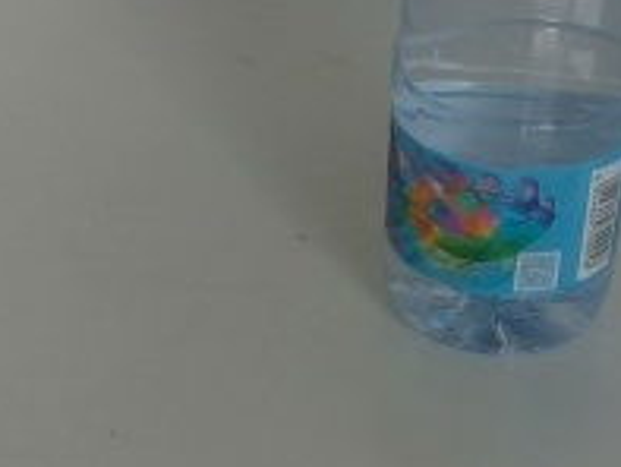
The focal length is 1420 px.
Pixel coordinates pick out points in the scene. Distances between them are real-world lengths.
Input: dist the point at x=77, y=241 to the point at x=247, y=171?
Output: 6.8 centimeters
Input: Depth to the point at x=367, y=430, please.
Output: 36.2 centimeters
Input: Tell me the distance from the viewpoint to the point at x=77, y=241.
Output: 43.6 centimeters
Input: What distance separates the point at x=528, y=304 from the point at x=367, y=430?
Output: 5.6 centimeters
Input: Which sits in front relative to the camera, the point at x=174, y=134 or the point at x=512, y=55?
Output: the point at x=512, y=55
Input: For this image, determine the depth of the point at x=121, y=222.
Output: 44.6 centimeters
